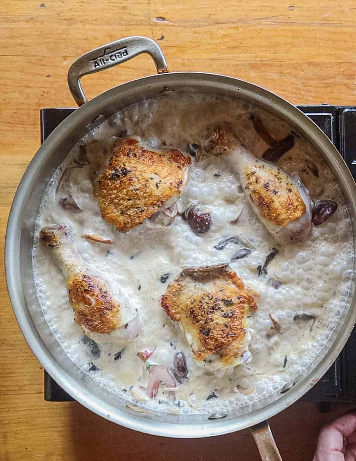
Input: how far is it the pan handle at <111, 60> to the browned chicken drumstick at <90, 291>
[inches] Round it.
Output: Approx. 8 inches
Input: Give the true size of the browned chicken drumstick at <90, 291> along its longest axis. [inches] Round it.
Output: Approx. 5 inches
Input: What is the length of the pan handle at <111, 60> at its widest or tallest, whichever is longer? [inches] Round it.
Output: Approx. 3 inches
